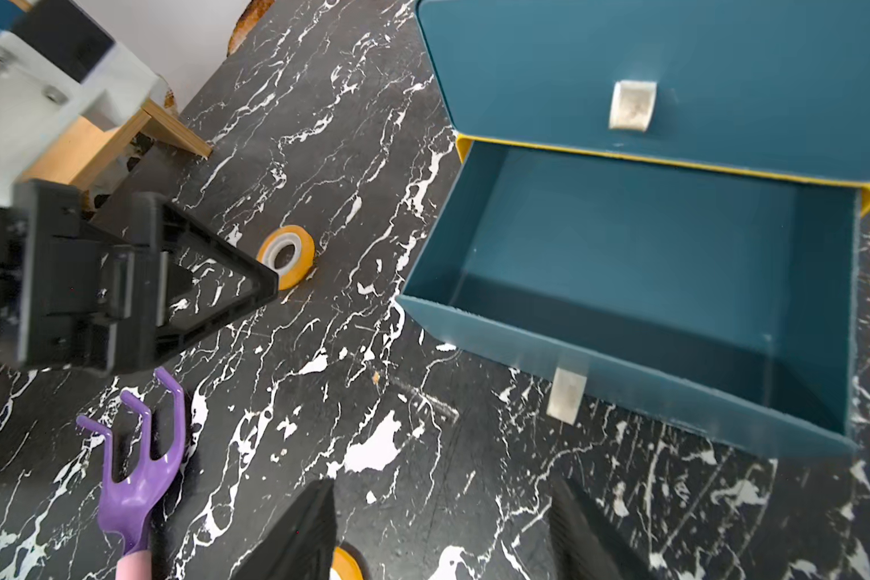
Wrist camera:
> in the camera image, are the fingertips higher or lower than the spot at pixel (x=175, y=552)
Higher.
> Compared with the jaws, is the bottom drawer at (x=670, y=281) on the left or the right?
Right.
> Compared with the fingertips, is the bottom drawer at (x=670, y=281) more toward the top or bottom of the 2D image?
Top.
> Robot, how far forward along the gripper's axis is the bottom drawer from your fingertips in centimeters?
14.1 centimeters.
